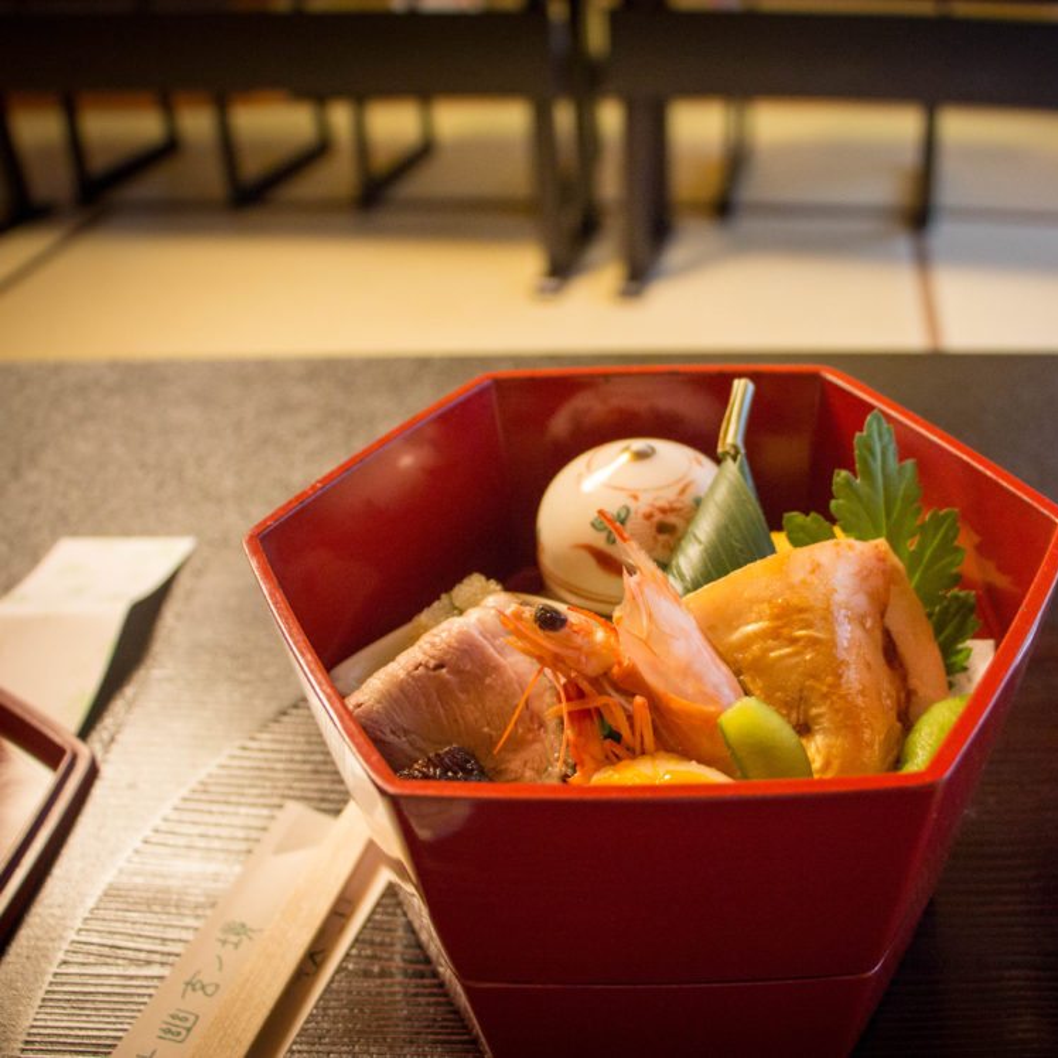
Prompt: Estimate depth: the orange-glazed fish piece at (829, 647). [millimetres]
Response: 328

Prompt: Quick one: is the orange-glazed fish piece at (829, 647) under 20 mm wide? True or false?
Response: false

